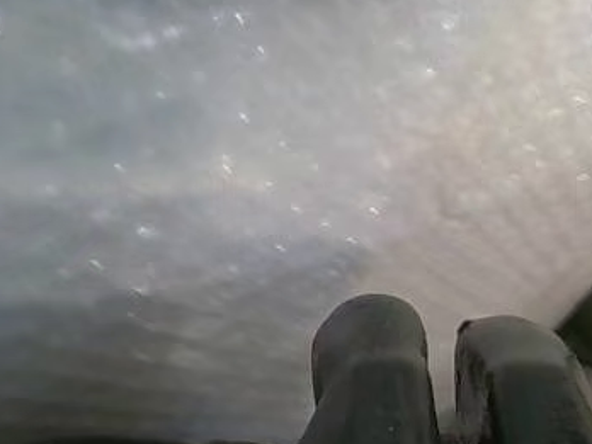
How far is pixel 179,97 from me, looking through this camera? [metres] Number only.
0.108

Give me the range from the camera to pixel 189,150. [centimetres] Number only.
11.6

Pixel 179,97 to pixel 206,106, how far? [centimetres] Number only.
0.5

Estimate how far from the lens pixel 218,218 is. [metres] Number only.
0.128

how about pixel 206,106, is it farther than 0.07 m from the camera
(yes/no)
yes

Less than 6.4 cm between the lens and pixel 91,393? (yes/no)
no

